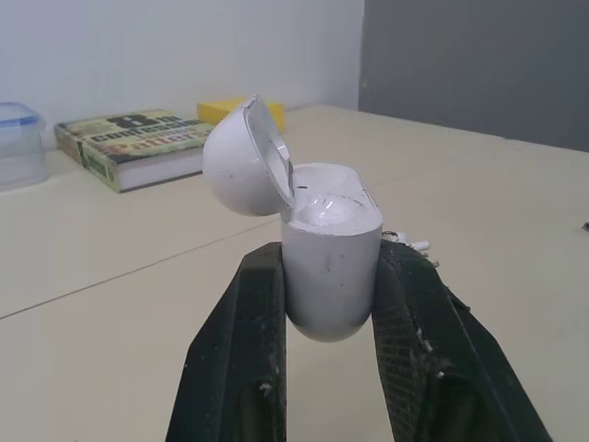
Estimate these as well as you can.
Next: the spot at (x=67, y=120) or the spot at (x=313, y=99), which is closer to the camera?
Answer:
spot at (x=67, y=120)
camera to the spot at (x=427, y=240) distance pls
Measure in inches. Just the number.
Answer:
13.0
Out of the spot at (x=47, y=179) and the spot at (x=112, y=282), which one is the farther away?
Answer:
spot at (x=47, y=179)
